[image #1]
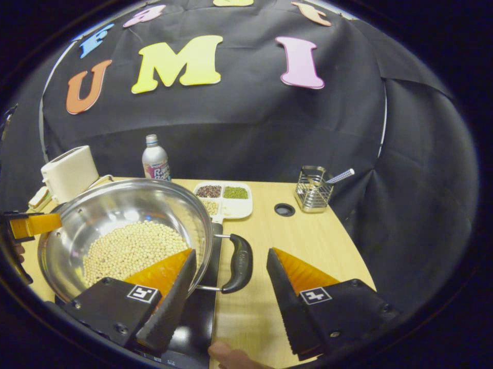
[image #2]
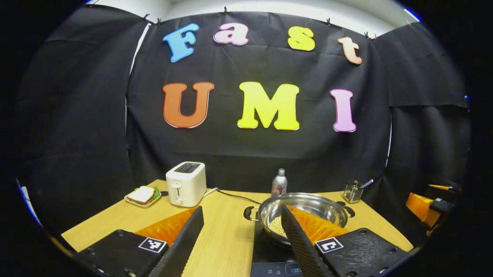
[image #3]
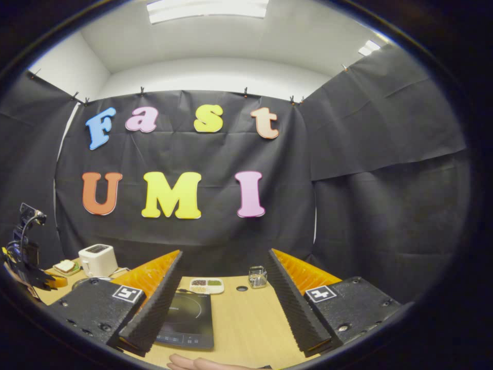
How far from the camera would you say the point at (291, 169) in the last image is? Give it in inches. 42.3
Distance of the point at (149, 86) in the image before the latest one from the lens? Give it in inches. 31.9
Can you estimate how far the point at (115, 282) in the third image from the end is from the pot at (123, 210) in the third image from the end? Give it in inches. 9.1
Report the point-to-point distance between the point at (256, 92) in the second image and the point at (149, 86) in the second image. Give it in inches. 26.7
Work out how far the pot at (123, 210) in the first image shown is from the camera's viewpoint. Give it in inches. 9.2
